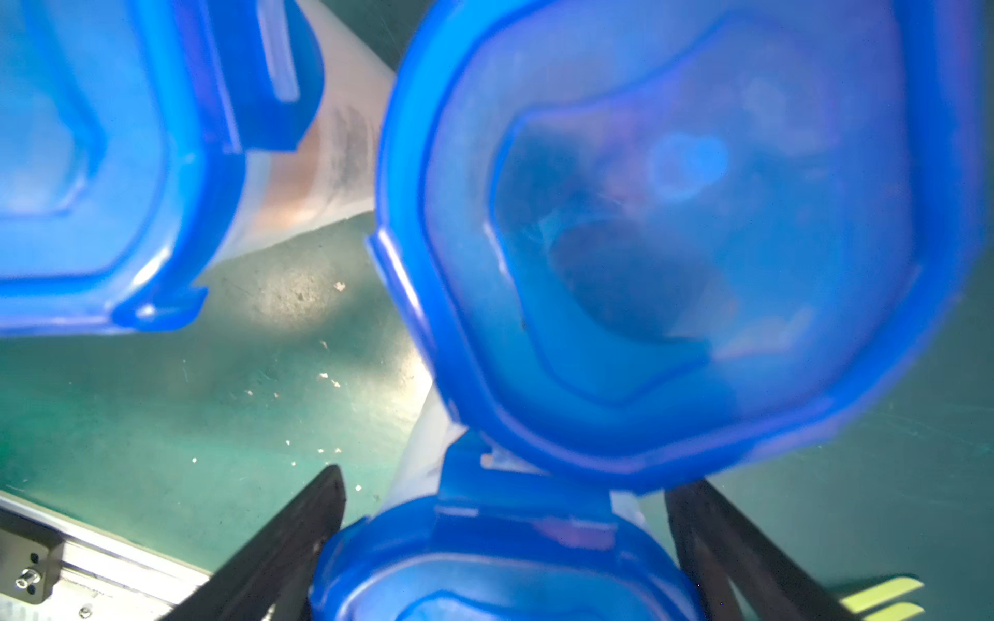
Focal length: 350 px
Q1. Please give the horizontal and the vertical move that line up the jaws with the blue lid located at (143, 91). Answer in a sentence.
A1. It needs 5.5 centimetres to the left and 8.9 centimetres up.

